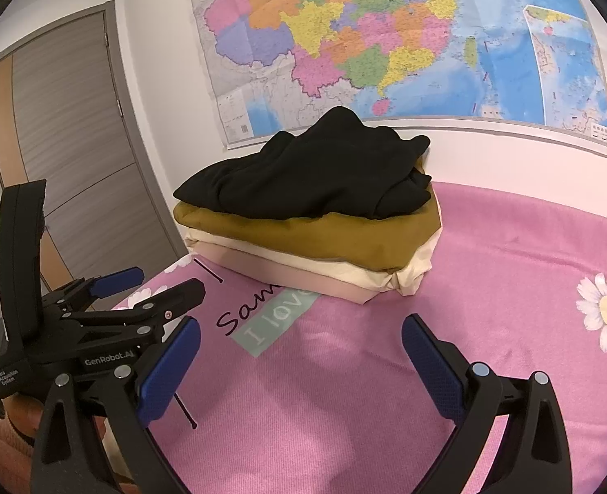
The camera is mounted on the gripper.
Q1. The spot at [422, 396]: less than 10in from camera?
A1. yes

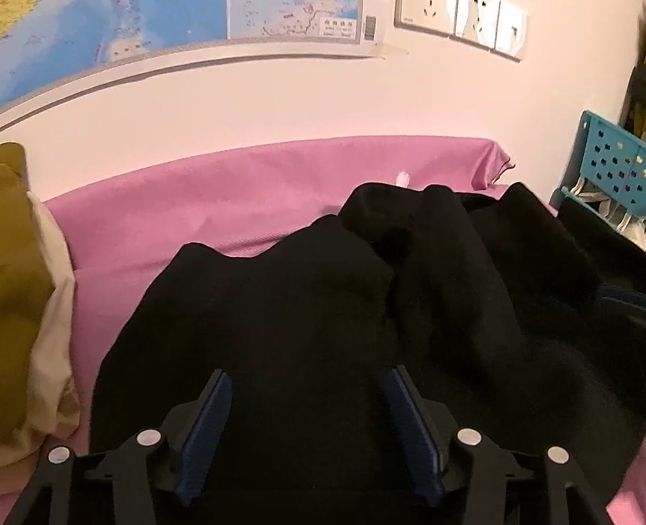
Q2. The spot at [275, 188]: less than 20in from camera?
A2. yes

